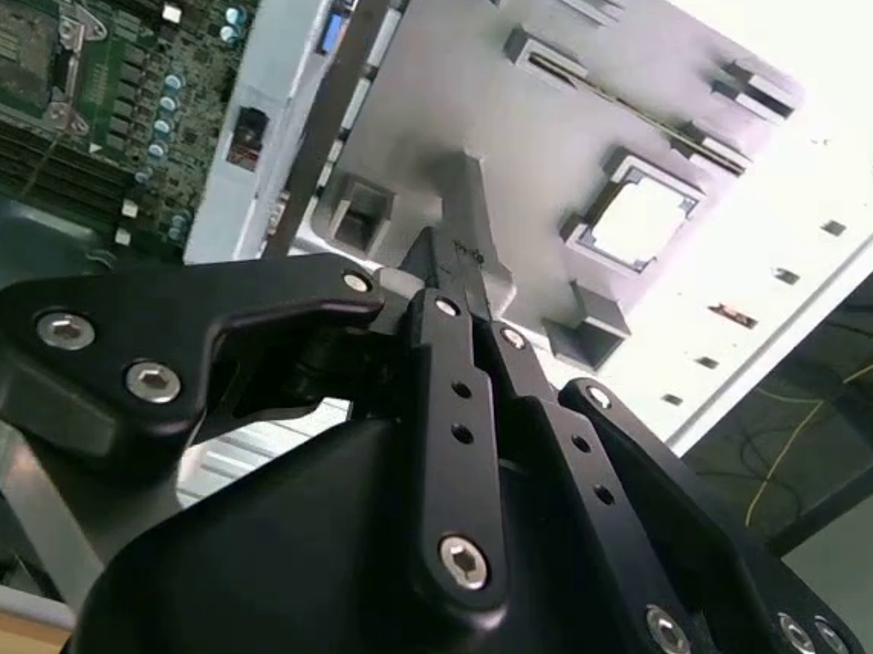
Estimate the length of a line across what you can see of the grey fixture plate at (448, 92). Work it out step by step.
True span ≈ 21.4 cm
Edge pixels: (389, 52), (690, 232)
Span in pixels = sqrt((690 - 389)^2 + (232 - 52)^2) = 351 px
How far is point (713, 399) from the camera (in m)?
0.456
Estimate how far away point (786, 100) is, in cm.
30.9
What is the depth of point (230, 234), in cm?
20.5
